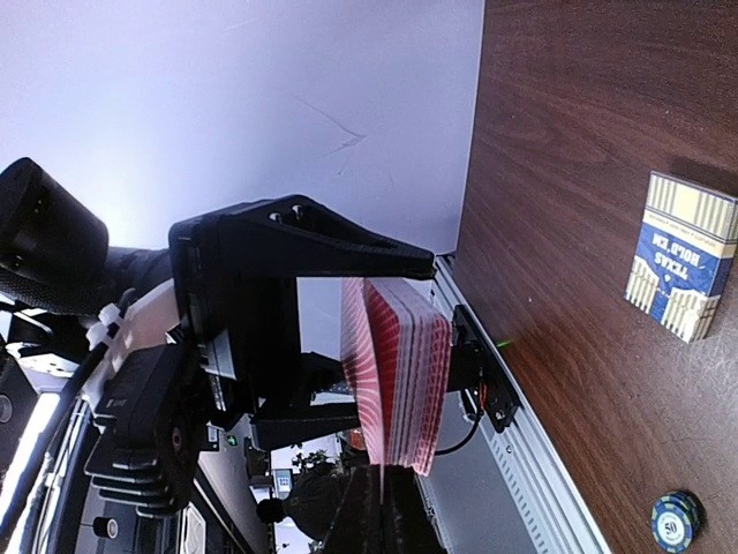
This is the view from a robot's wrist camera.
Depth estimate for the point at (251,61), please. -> Depth: 450 mm.
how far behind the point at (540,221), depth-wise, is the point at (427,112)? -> Roughly 156 mm.
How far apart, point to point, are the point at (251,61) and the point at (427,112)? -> roughly 254 mm
